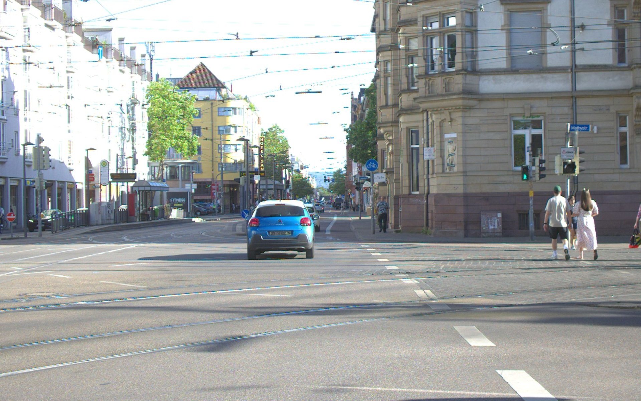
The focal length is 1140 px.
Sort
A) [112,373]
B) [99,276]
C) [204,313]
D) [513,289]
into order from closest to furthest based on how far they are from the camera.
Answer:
[112,373]
[204,313]
[513,289]
[99,276]

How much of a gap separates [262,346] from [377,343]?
1217 mm

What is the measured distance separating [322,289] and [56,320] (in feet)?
20.0

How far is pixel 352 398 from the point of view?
29.2 ft

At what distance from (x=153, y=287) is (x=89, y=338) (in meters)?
7.44

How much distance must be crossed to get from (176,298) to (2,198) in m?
57.2

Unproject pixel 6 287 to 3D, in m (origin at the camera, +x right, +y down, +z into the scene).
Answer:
(-5.69, 1.65, 20.85)

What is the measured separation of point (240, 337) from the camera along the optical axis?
41.5 ft

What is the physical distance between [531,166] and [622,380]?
40476 millimetres

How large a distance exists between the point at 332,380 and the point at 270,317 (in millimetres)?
5013

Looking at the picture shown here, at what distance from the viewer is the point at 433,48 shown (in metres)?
45.3

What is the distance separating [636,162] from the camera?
4888cm

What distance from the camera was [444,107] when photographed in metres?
44.8

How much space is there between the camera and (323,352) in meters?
11.4

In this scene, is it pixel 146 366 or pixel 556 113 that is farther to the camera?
pixel 556 113

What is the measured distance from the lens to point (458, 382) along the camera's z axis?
9.75 metres

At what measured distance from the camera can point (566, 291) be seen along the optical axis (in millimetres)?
18645

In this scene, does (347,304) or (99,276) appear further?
(99,276)

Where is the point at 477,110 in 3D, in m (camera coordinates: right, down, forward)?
(6.17, -3.29, 44.26)

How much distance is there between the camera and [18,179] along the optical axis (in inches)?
2988

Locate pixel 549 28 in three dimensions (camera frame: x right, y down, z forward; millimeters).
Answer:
(8931, -6425, 44141)

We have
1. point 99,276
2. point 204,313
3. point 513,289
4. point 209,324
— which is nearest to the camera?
point 209,324

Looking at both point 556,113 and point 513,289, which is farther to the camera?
point 556,113
